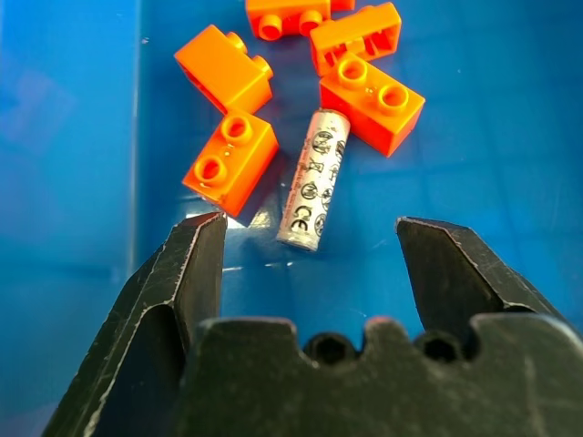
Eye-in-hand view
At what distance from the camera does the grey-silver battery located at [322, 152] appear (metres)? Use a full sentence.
The camera is separated from the grey-silver battery located at [322, 152] by 0.130 metres.

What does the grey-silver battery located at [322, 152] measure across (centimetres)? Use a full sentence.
The breadth of the grey-silver battery located at [322, 152] is about 1.5 centimetres.

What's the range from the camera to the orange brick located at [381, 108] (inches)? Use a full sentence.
From where the picture was taken, the orange brick located at [381, 108] is about 4.9 inches away.

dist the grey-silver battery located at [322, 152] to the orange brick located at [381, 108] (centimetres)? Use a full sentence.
The vector from the grey-silver battery located at [322, 152] to the orange brick located at [381, 108] has a length of 2.5 centimetres.

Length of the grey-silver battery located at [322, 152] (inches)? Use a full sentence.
The overall length of the grey-silver battery located at [322, 152] works out to 2.1 inches.

